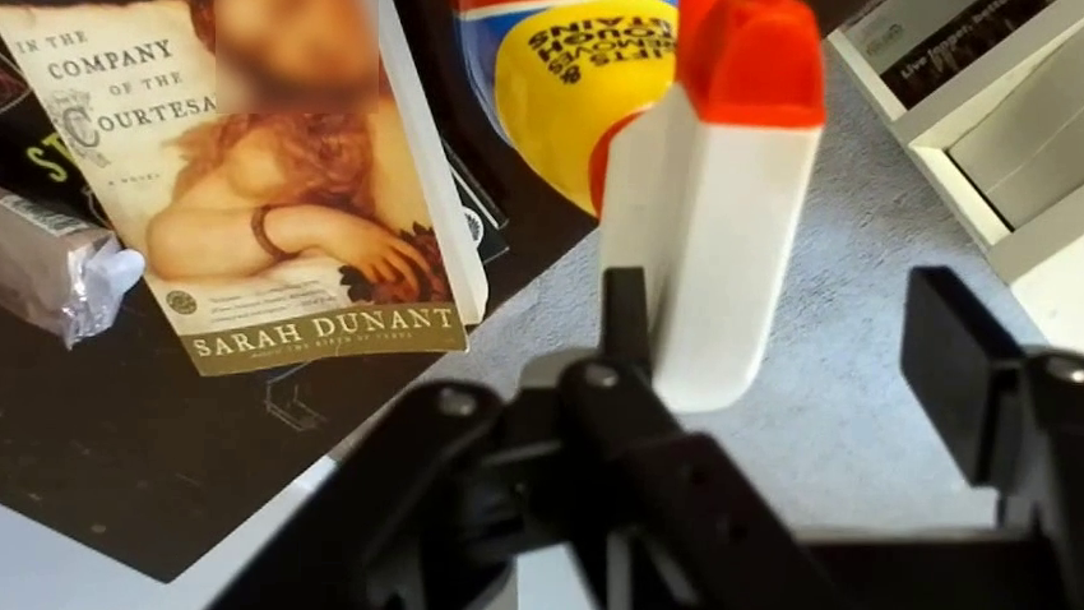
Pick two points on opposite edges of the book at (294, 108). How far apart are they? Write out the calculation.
Actual span ≈ 13.5 cm
Endpoints: (87, 178), (413, 69)
Span in the image = sqrt((413 - 87)^2 + (178 - 69)^2) = 344 px
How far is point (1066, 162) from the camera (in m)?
0.700
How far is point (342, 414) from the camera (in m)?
0.506
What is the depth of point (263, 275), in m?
0.390
